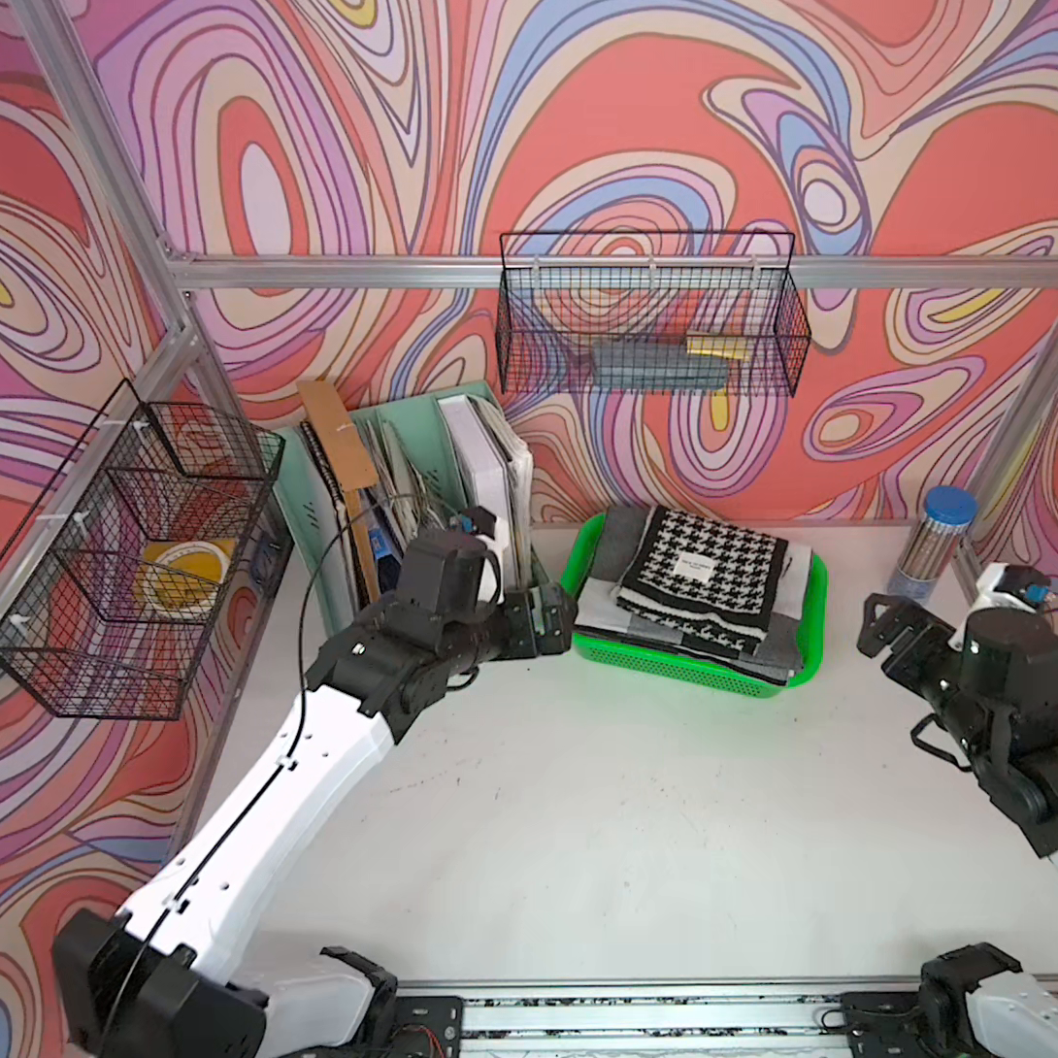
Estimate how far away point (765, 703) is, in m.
1.014
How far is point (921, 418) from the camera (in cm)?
110.8
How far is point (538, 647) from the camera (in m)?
0.662
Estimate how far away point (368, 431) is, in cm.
98.5
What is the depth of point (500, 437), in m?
0.973
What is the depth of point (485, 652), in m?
0.630
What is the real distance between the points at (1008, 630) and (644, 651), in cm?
48.5
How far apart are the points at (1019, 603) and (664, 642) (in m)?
0.429
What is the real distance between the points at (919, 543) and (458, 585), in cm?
73.3
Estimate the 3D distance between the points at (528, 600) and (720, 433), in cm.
61.6
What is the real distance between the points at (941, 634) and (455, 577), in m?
0.424
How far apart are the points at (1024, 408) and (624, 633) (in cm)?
69.6
